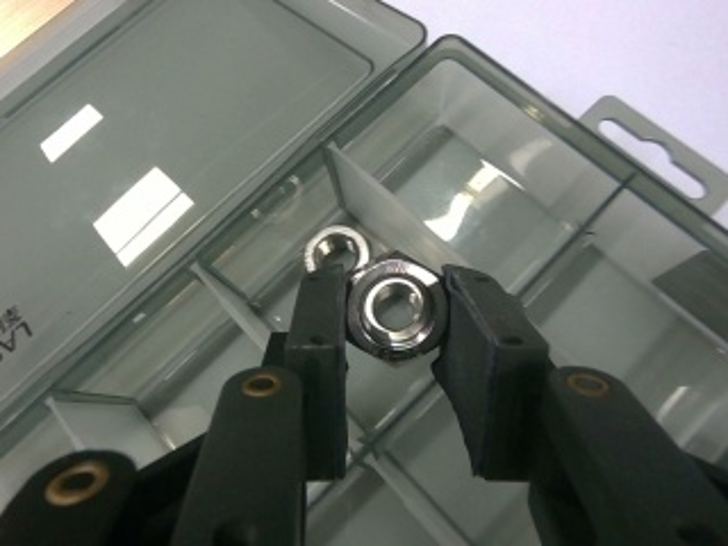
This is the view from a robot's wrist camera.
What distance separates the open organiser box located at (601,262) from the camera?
158 millimetres
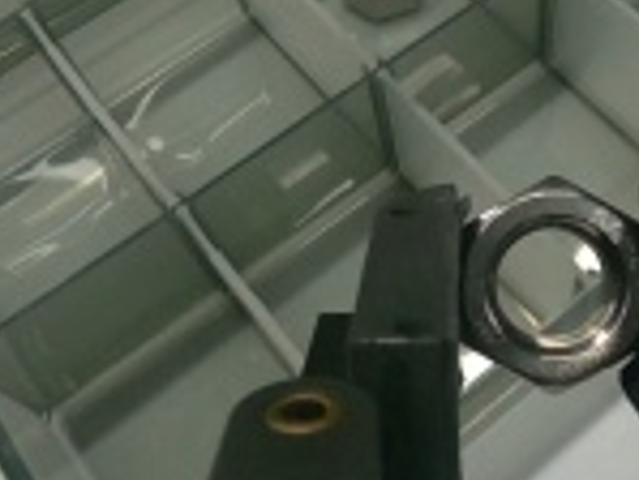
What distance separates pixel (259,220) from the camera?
205 millimetres
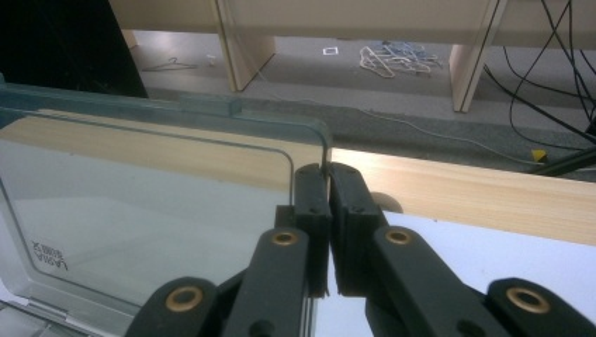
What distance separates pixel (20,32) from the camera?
935 millimetres
